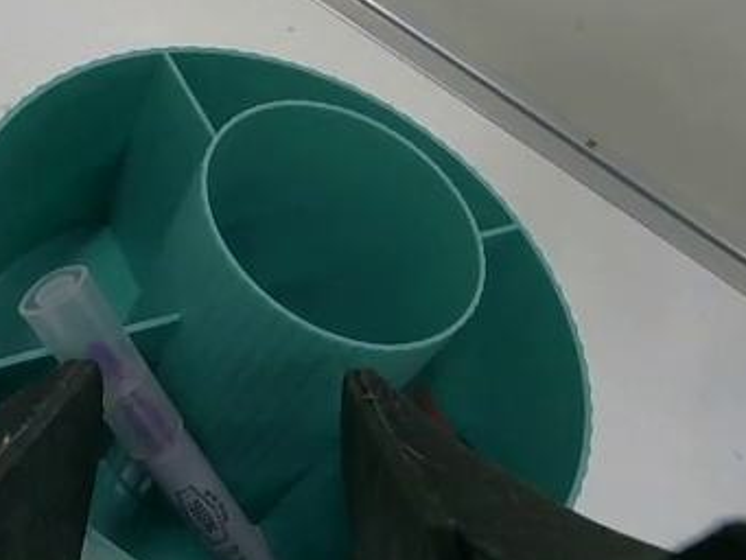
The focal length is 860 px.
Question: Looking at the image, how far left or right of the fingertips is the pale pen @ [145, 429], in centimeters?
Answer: 1.3cm to the left.

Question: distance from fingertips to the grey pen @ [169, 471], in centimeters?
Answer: 2.4cm.

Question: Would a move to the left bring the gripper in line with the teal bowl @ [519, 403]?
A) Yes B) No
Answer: B

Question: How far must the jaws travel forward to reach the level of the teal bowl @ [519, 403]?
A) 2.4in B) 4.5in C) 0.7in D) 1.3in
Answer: D

